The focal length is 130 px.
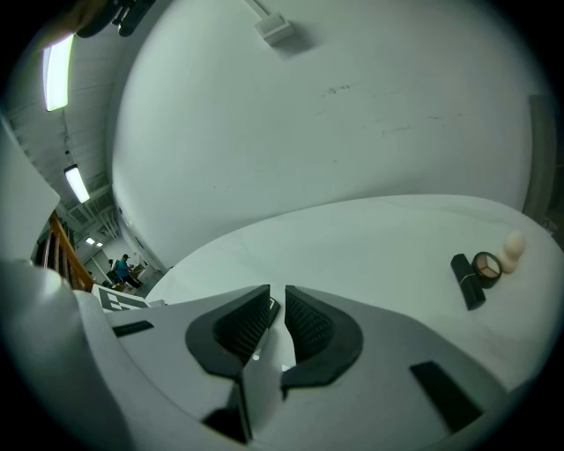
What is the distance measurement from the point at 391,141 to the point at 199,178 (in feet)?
2.52

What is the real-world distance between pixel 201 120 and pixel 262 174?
1.158 feet

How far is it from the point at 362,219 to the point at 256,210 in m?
0.40

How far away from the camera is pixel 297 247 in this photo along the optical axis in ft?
1.02

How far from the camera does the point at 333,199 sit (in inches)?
16.69

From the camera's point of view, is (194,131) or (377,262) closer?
(377,262)

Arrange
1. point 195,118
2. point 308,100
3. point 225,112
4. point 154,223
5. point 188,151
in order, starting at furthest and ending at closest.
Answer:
point 154,223 → point 188,151 → point 195,118 → point 225,112 → point 308,100

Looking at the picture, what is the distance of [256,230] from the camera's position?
1.623 ft

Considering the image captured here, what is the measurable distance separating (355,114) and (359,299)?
0.43m

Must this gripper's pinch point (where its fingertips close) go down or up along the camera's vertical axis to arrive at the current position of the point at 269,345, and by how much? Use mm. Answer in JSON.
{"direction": "down", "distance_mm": 118}

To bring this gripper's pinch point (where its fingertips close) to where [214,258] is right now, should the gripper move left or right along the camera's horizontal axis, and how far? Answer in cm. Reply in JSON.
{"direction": "left", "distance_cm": 22.3}

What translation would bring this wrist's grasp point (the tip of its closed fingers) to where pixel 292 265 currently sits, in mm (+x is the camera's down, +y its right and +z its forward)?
(37, 33, 161)

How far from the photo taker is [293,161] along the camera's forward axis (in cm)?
40.7

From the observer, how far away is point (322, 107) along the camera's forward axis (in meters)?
0.29

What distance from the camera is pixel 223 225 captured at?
2.263 ft

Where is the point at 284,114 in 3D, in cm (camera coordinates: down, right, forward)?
(-32.2, 1.5, 33.7)

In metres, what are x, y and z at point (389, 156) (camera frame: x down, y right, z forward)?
(-0.189, 0.315, 0.296)

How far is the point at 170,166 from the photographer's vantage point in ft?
2.01

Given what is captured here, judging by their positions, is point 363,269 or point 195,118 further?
point 195,118

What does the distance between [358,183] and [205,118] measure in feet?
2.00

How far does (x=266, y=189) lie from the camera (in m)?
0.49

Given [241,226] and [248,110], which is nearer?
[248,110]

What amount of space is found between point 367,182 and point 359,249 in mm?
251

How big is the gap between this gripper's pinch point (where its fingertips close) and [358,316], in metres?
0.07

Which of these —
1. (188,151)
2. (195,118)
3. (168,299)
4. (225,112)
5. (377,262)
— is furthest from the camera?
(188,151)

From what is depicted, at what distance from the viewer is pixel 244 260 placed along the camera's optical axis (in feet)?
1.17

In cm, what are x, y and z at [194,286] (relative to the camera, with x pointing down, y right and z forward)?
(19.5, -25.5, 34.0)
